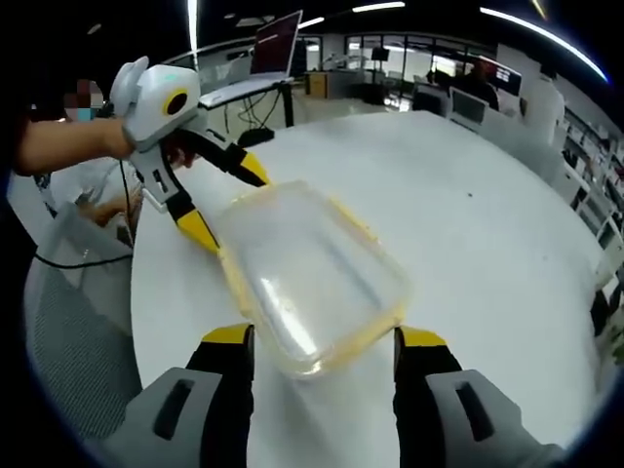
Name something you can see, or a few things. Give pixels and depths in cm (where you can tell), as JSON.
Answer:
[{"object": "clear plastic food container", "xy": [307, 273]}, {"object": "round white table", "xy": [487, 224], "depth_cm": 26.2}, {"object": "grey mesh chair", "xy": [73, 331]}]

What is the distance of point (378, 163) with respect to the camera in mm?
382

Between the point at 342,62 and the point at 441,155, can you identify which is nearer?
the point at 441,155

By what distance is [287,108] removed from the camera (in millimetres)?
701

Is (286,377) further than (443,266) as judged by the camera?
No

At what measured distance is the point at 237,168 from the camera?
0.199 m

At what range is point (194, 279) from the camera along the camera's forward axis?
8.53 inches

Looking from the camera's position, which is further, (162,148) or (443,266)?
(443,266)

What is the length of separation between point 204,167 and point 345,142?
343 mm

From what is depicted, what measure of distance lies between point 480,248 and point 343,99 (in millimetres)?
4898

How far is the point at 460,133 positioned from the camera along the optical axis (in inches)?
23.54

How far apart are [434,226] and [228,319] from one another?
0.285m

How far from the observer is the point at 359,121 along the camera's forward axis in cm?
58.6

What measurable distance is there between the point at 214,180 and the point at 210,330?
300 mm

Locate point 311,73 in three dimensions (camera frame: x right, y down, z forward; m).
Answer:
(-0.209, -3.851, 3.745)

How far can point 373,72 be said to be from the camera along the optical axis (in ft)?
11.964

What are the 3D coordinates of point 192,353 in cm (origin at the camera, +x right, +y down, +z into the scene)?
(-13.0, 11.9, 15.6)

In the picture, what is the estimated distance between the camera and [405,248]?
0.785 ft
